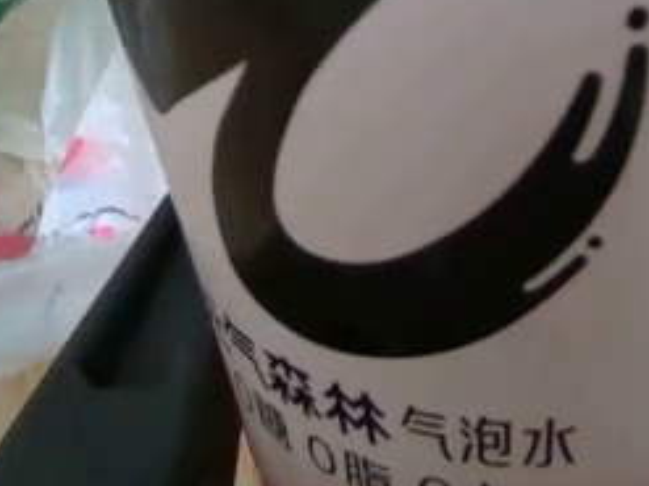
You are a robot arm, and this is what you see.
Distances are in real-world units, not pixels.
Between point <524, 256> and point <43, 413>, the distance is two inches.
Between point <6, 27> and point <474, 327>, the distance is twelve inches.
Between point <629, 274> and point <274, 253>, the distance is one inch.
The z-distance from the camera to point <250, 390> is three inches.
